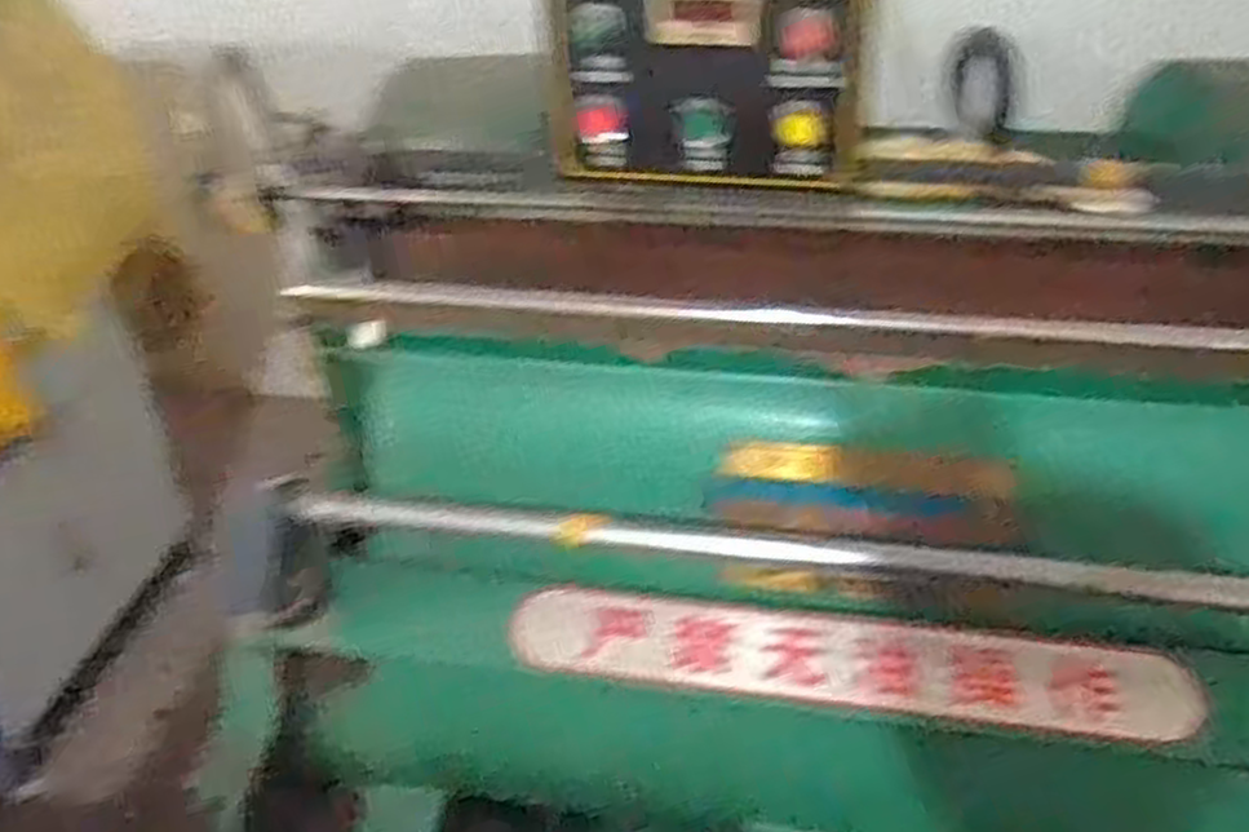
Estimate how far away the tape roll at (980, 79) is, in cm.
95.4
